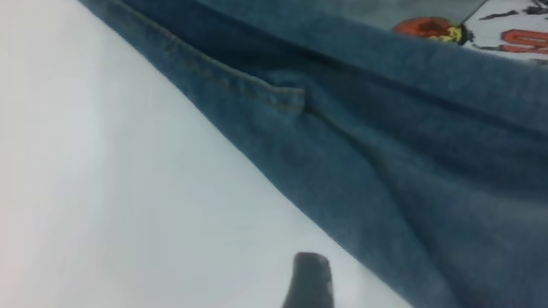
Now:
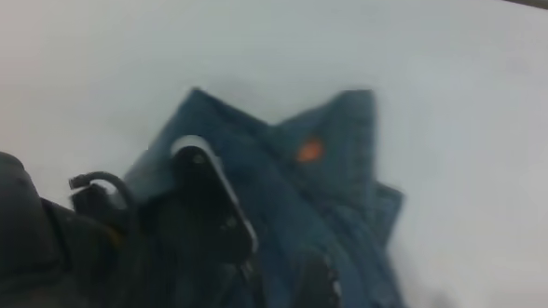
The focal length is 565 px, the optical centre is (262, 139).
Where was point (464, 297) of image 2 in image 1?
out of view
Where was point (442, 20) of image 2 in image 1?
out of view
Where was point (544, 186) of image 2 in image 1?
out of view
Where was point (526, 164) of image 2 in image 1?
out of view
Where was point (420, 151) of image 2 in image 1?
out of view
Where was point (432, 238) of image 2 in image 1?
out of view
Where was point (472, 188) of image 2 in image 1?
out of view
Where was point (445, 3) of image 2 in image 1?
out of view
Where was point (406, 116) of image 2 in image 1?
out of view
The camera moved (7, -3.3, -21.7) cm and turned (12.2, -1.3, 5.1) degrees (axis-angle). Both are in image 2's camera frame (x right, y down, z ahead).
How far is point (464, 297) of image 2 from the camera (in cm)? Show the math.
Match in image 1: out of view, so can't triangulate
Estimated depth ≈ 41.6 cm
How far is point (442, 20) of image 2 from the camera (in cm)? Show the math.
Match in image 1: out of view, so can't triangulate
Estimated depth ≈ 49.6 cm
